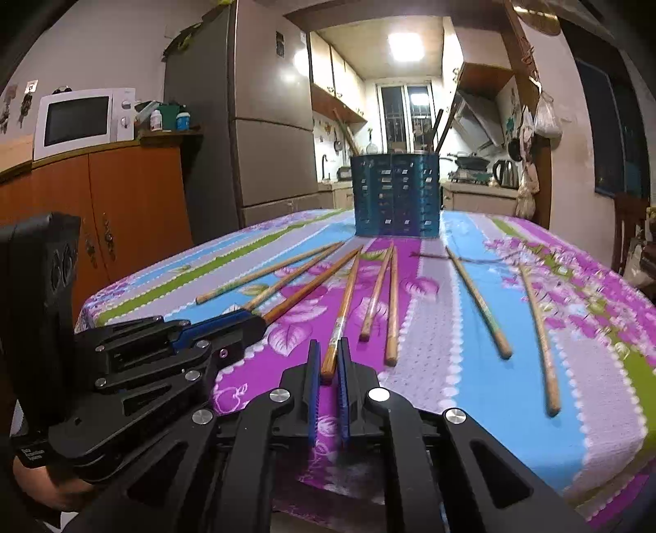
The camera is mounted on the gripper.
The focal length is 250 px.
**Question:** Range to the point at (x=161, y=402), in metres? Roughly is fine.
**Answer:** 0.07 metres.

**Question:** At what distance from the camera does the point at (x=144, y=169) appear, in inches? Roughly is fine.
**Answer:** 27 inches.

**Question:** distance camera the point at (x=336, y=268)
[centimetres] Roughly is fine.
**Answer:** 28 centimetres.

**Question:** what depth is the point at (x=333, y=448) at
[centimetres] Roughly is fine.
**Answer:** 9 centimetres.

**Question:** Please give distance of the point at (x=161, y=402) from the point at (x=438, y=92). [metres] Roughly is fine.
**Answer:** 3.89 metres.

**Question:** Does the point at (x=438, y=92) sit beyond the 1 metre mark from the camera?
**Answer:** Yes.

